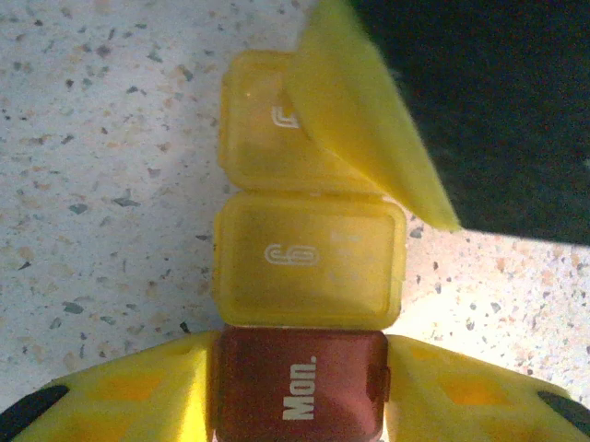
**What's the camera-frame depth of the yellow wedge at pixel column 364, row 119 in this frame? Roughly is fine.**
0.05 meters

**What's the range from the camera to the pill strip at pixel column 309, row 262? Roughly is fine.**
0.08 meters

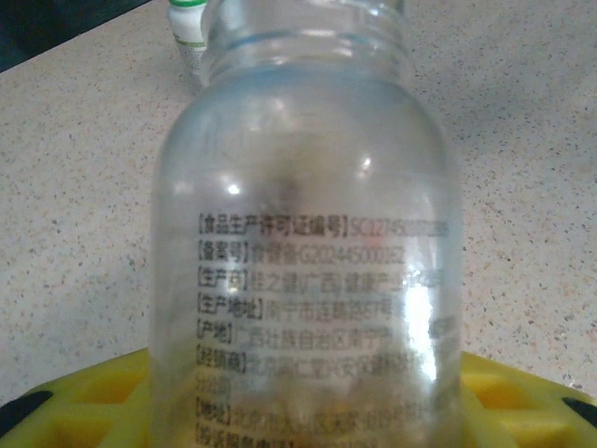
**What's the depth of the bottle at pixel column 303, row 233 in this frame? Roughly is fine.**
0.05 meters

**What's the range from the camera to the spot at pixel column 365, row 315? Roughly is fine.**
0.05 meters

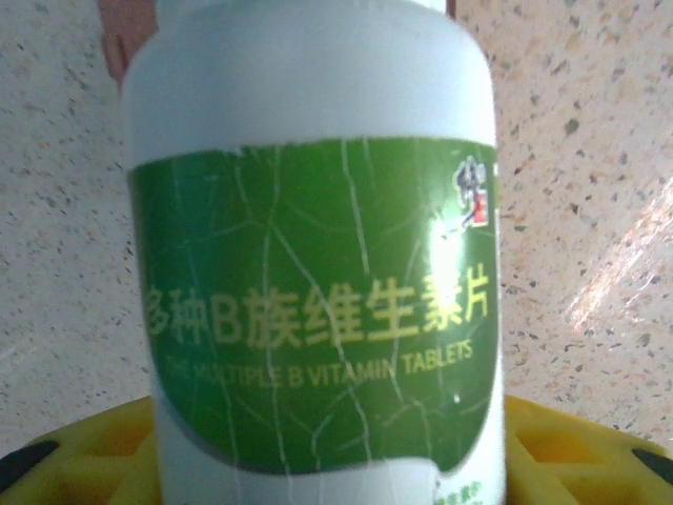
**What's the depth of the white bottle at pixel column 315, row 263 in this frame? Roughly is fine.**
0.04 meters

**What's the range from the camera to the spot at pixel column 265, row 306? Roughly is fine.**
0.04 meters

